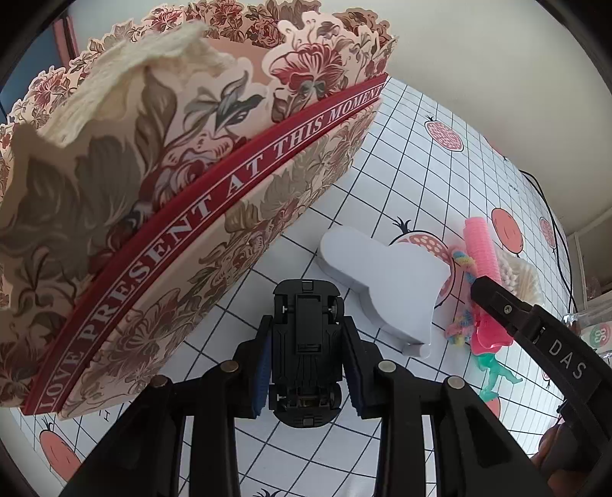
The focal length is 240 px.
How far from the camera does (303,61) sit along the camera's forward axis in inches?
2.05

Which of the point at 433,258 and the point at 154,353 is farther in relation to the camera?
the point at 433,258

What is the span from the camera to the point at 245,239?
10.0 centimetres

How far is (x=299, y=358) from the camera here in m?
0.101

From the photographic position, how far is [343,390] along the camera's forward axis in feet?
0.408

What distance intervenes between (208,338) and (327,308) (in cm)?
7.1

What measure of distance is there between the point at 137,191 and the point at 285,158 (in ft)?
0.187

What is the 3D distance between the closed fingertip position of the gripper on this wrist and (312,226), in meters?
0.066

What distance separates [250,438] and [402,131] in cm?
30.9

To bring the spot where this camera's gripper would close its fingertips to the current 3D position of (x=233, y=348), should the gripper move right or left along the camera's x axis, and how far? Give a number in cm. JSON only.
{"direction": "left", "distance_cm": 4.0}

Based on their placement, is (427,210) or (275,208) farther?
(427,210)

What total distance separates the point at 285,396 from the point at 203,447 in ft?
0.185

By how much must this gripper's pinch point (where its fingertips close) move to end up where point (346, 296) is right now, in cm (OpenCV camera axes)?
(2.7, -1.4, 1.4)

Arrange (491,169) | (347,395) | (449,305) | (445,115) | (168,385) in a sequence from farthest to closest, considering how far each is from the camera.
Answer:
1. (445,115)
2. (491,169)
3. (449,305)
4. (347,395)
5. (168,385)

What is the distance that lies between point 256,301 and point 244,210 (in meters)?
0.070

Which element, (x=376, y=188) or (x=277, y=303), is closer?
(x=277, y=303)

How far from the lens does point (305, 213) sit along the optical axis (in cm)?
16.0

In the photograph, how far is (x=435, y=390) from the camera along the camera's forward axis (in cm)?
6.6

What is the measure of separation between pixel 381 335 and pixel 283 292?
0.072 metres

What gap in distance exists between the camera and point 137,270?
2.00 inches

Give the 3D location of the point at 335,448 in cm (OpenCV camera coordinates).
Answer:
(1.9, 11.2, 11.0)

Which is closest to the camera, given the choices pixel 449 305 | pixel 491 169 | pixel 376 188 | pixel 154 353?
pixel 154 353

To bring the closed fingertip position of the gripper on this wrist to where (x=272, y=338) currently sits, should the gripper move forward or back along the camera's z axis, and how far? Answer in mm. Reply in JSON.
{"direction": "back", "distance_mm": 27}

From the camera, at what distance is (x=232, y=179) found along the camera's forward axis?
0.063 meters

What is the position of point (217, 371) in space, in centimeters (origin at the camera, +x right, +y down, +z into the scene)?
(-3.0, 3.8, 7.2)

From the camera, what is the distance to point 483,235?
13.9 centimetres

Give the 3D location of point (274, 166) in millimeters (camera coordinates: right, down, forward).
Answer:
(-11, -35, 79)
